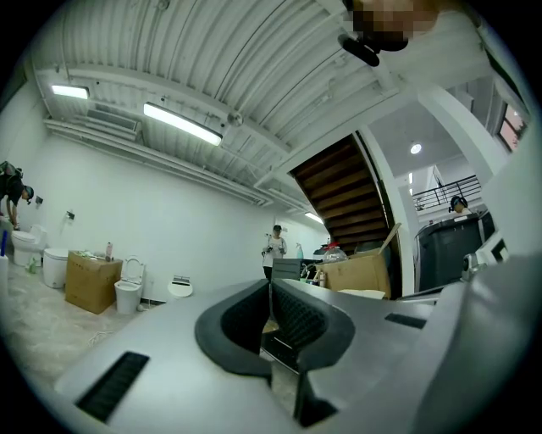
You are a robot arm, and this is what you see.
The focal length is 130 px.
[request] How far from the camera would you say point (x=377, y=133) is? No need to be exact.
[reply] around 1.2 meters
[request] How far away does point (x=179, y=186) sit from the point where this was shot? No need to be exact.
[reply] around 2.2 meters
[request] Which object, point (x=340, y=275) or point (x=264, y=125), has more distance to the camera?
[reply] point (x=264, y=125)
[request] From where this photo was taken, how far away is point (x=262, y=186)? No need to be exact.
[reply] around 2.9 meters
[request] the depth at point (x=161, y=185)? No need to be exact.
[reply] around 2.0 meters
